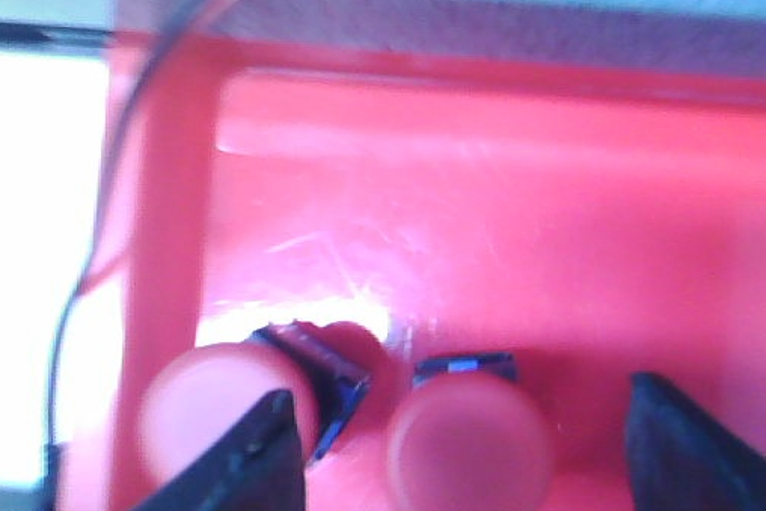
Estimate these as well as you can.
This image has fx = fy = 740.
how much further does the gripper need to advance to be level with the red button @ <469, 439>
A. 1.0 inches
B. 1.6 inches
B.
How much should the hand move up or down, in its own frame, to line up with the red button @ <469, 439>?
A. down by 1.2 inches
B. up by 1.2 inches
A.
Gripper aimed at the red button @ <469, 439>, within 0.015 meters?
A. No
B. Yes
A.
